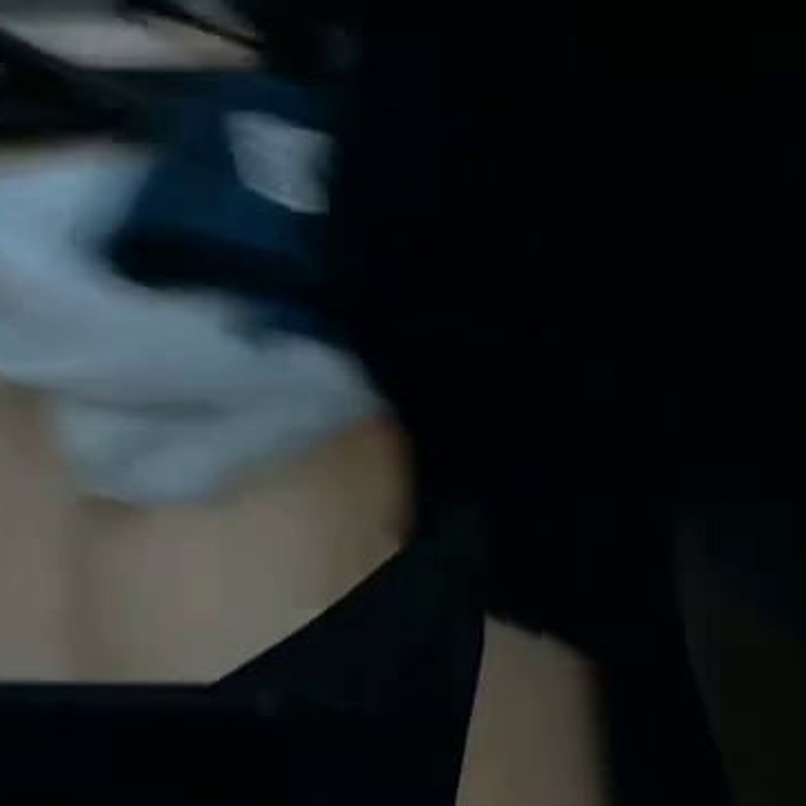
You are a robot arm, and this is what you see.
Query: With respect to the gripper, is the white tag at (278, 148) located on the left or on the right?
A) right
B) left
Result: B
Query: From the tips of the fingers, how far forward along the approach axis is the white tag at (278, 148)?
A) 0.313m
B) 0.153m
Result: A
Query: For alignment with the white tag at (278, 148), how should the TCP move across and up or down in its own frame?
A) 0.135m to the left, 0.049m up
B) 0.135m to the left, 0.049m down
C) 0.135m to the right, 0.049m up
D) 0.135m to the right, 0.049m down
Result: A
